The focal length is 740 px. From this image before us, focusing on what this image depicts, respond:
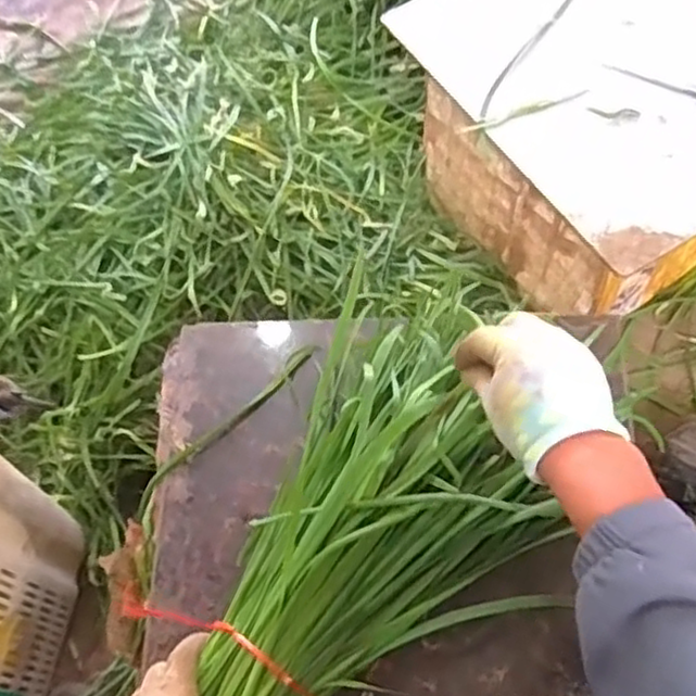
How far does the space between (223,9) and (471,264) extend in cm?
71.9

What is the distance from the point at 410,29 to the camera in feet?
3.124

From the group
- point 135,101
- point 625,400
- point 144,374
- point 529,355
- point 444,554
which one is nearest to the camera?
point 529,355

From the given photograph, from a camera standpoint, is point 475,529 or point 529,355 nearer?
point 529,355

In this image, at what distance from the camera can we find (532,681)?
0.595 m

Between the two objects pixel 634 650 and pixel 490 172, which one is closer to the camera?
pixel 634 650

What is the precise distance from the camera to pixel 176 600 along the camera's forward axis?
653 mm

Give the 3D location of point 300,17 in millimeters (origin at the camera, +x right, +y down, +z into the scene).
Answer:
(-75, -542, 1334)

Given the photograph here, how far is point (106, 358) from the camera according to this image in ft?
3.243

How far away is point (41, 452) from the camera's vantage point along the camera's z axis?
3.306 ft

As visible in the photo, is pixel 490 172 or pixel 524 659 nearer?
pixel 524 659

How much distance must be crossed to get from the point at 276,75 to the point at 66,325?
0.527 m

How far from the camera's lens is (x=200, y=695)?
0.527 metres

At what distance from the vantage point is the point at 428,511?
587 mm

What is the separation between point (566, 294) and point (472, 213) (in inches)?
7.80

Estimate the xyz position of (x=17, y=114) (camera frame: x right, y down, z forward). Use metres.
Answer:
(-0.564, -0.391, 1.382)

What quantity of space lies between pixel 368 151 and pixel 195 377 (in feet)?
1.892

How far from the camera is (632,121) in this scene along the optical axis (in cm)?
82.3

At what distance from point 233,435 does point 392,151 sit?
2.110 ft

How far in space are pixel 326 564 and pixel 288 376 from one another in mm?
235

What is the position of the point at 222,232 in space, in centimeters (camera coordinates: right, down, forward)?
(-17.4, -15.5, 108.4)

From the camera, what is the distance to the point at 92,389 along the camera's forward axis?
984mm

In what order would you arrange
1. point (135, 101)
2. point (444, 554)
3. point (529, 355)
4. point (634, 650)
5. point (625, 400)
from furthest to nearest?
point (135, 101)
point (625, 400)
point (444, 554)
point (529, 355)
point (634, 650)
